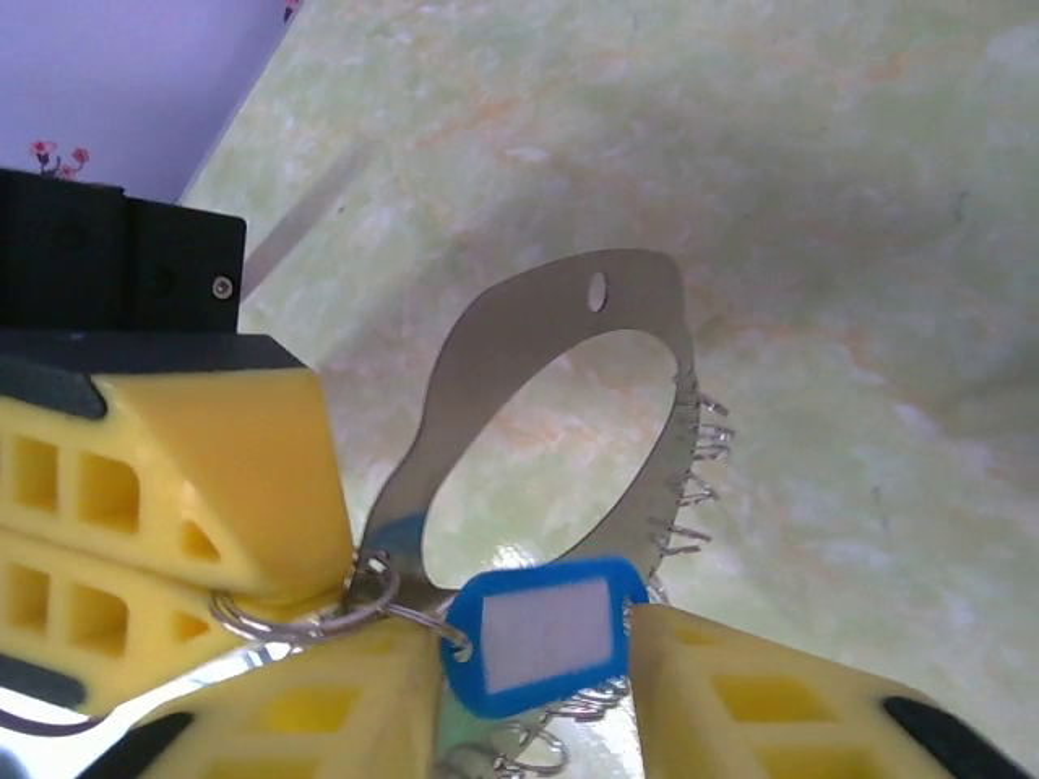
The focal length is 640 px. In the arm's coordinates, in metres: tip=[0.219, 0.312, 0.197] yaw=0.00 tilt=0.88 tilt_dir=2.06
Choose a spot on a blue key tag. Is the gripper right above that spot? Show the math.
Blue key tag: pixel (543, 625)
Where the gripper would land: (535, 638)
Gap right in the picture ≈ 0.006 m
Gap up in the picture ≈ 0.002 m
Picture right, in the arm's axes = (cos(yaw), sin(yaw)) = (cos(0.00), sin(0.00)) = (1.000, 0.000)
Picture up, in the arm's axes = (-sin(yaw), cos(yaw)) = (0.000, 1.000)
Move = gap right × picture right + gap up × picture up = 0.006 × (1.000, 0.000) + 0.002 × (0.000, 1.000) = (0.006, 0.002) m
Goal = tip + move = (0.219, 0.312) + (0.006, 0.002) = (0.225, 0.314) m
Length of the move = √(0.006² + 0.002²) = 0.006 m
Lined up (within 0.02 m)? 0.006 < 0.02, so yes
